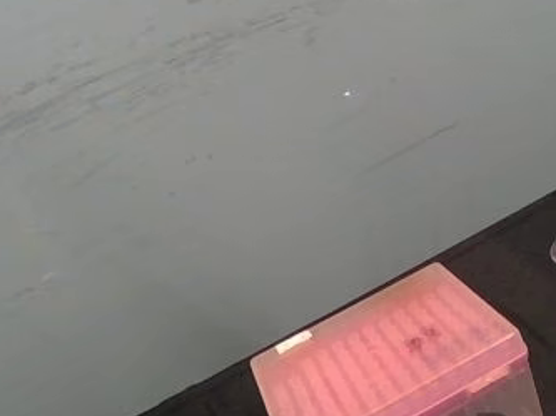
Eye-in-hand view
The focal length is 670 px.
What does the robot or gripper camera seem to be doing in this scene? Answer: It seems to be viewing a box from above, perhaps before handling it, though the exact task isn't clear.
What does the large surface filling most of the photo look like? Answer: It is a plain, smooth grey surface with faint scuffs and marks.
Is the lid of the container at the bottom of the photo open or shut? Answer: The lid is shut.
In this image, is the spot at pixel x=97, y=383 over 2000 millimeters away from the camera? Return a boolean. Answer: False
